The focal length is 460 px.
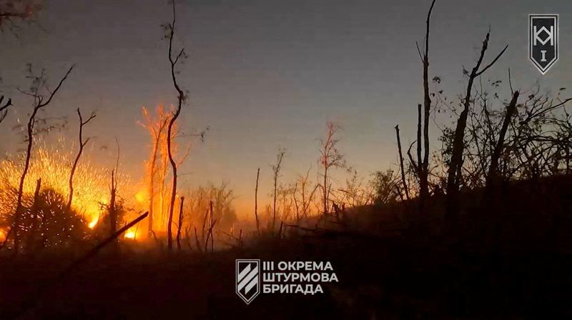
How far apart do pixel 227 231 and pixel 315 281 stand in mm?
7513

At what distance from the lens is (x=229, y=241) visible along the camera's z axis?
8.31 metres

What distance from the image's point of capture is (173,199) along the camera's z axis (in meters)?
14.8

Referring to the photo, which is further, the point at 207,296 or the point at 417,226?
the point at 207,296

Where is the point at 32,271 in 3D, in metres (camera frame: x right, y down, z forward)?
(-3.87, 1.70, 7.03)

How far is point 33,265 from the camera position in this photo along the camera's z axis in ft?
24.6

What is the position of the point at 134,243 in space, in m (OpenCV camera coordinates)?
(-4.42, 2.44, 13.38)

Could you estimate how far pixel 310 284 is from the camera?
186 inches

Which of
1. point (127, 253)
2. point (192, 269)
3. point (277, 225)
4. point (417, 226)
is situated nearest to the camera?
point (417, 226)

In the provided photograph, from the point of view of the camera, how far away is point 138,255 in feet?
29.2

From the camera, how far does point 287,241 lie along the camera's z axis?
5.91 m

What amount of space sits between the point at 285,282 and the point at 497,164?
2.93 m

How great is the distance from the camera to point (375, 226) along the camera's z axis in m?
5.56

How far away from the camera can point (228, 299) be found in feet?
17.3

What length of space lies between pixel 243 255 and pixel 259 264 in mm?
914

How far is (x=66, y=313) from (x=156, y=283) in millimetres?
1167

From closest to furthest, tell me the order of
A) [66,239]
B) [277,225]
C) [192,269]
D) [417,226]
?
1. [417,226]
2. [192,269]
3. [277,225]
4. [66,239]

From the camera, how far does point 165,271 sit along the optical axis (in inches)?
261

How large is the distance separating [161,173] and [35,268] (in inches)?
697

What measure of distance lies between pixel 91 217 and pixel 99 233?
462cm

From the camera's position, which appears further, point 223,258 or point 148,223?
point 148,223

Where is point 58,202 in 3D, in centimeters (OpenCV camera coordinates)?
(-949, 177, 1917)

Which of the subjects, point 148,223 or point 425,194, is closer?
point 425,194
